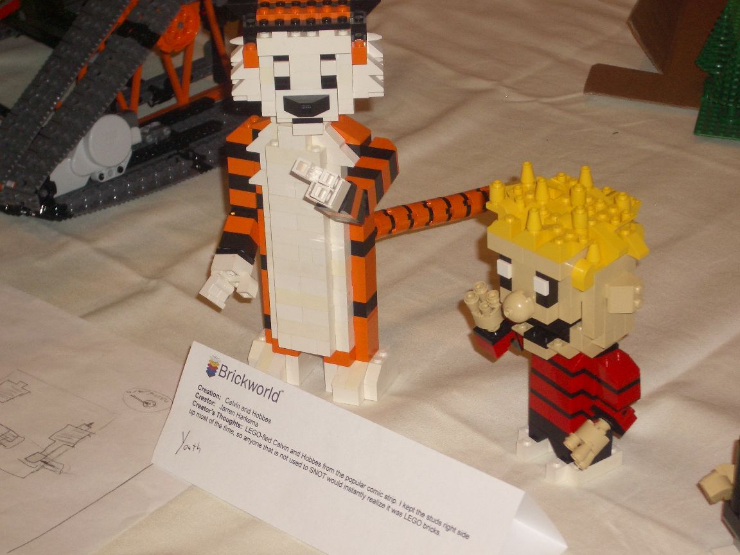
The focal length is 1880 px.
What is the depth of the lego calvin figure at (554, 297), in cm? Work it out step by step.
Edges: (582, 167), (568, 464)
Real size ≈ 15.4 cm
Size in the image = √((582 − 568)² + (464 − 167)²) = 297 px
Distance from the camera = focal length × real size / size in the image = 1880 × 15.4 / 297 = 97.5 cm
